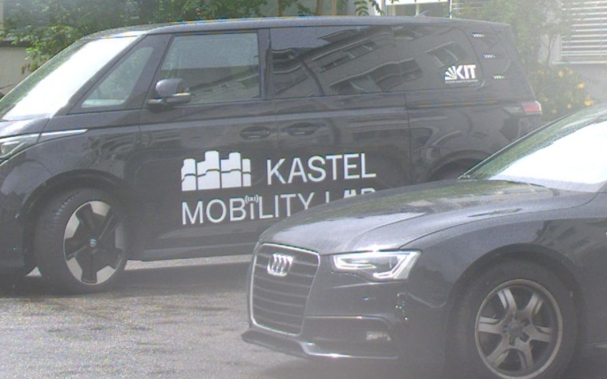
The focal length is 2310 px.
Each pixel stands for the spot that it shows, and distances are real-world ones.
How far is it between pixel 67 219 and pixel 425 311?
5612 millimetres

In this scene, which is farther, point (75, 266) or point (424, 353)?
point (75, 266)

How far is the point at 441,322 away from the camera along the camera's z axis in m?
10.5

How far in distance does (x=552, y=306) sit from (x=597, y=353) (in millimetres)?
392

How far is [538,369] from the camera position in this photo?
10728 mm

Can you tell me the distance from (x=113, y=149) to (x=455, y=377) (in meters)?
5.48

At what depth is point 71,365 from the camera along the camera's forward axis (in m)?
12.0

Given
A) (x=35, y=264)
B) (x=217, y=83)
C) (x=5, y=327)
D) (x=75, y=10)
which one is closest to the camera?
(x=5, y=327)

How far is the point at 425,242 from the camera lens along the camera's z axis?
10521 mm

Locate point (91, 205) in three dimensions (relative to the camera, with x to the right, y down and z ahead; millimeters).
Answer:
(-1449, 110, 15784)

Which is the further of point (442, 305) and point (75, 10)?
point (75, 10)

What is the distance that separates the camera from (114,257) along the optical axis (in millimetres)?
15971

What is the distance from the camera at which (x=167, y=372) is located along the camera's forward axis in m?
11.8

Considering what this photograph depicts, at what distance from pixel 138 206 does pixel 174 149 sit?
0.47m

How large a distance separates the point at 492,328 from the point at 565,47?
1996 cm

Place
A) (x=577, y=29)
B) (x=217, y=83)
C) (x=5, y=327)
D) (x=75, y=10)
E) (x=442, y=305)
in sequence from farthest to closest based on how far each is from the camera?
1. (x=75, y=10)
2. (x=577, y=29)
3. (x=217, y=83)
4. (x=5, y=327)
5. (x=442, y=305)

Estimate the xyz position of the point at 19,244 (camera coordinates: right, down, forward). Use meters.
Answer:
(-1.93, 0.37, 15.73)

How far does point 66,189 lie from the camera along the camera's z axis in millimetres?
15836

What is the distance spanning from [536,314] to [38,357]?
3008 mm

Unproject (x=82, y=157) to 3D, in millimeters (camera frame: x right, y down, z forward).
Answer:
(-1507, -215, 15760)

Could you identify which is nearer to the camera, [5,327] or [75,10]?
[5,327]

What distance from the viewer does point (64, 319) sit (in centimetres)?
1418

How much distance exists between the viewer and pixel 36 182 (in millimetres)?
15613
